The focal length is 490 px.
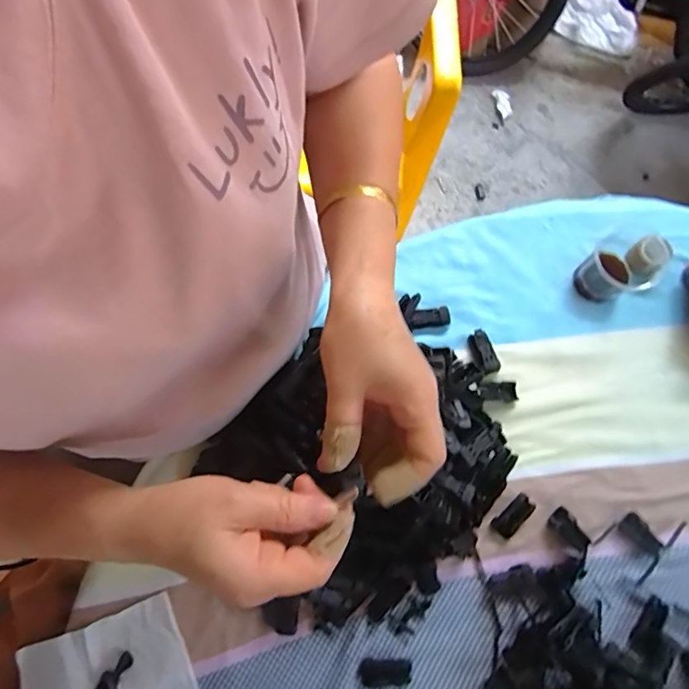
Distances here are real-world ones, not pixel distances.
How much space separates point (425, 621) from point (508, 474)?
16.4 centimetres

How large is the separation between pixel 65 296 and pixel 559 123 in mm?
1711

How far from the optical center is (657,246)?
52.6 cm

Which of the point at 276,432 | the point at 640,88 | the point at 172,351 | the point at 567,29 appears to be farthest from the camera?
the point at 567,29

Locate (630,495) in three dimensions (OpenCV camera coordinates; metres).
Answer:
(0.296, 0.156, 0.505)

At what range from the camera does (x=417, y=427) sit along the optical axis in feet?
0.86

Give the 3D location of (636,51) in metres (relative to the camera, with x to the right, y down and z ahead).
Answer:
(1.015, -1.021, 1.677)

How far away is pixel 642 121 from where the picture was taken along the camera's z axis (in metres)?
1.74

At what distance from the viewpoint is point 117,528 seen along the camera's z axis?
255 millimetres

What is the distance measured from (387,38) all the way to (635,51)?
1908 millimetres

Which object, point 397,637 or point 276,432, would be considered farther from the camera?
point 397,637

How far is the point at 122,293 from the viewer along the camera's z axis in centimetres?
20.9

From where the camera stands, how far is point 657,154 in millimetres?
1719

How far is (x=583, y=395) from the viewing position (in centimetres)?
51.9

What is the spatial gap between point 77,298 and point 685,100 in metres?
1.96

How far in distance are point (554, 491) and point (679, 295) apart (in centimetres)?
26.7

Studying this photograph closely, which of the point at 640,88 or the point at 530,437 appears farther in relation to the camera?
the point at 640,88

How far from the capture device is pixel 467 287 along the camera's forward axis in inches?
21.56

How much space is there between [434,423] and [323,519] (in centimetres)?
7.8

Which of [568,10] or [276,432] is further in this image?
[568,10]

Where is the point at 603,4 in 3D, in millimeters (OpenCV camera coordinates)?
(894, -1175, 1664)

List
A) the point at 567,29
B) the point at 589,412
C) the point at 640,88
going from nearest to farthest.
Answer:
the point at 589,412 < the point at 640,88 < the point at 567,29

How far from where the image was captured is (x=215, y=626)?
467mm
